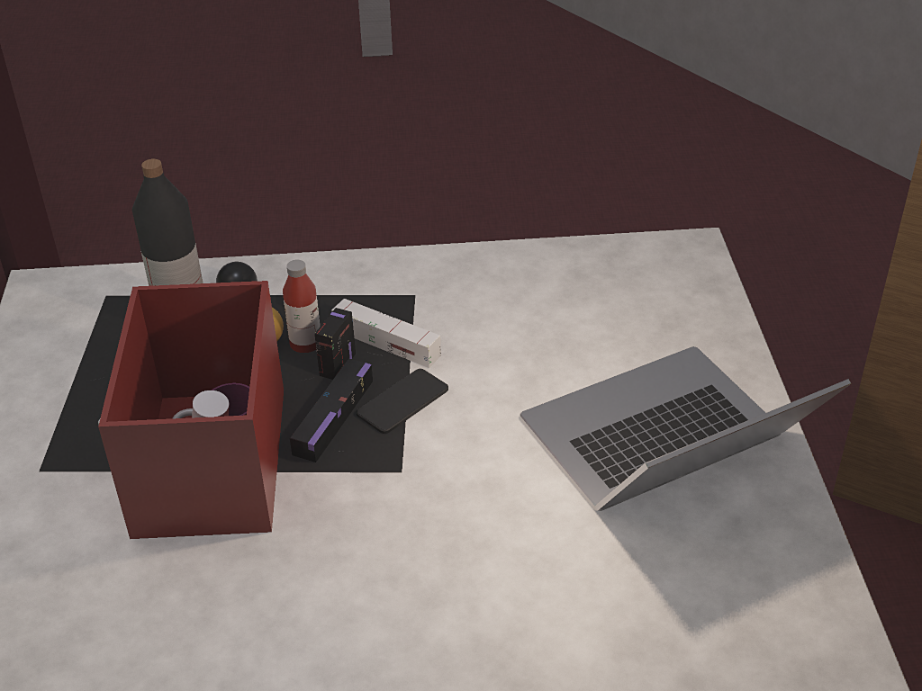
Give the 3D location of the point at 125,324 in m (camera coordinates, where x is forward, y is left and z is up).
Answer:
(1.806, 0.479, 0.030)

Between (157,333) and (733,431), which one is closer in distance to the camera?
(733,431)

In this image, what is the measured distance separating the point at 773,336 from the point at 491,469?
5.181 feet

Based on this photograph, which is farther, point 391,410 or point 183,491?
point 391,410

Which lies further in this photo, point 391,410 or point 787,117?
point 787,117

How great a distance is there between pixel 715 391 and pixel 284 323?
2.384 feet

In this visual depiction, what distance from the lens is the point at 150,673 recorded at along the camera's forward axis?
161.5cm

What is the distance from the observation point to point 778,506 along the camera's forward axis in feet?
5.954

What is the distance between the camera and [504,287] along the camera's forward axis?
2.219 m

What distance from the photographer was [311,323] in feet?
6.755

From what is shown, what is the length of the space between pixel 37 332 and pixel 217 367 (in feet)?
1.262

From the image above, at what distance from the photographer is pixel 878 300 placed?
3356 millimetres

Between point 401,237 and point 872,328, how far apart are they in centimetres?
130.9

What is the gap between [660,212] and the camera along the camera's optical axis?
3.689 metres

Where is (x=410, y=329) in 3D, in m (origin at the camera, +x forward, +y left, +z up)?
(2.062, 0.083, 0.026)

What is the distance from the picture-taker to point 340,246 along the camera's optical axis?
3.589 metres

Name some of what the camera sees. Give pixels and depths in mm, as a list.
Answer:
- box (393,335): 2056 mm

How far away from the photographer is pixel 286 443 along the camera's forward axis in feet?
6.330
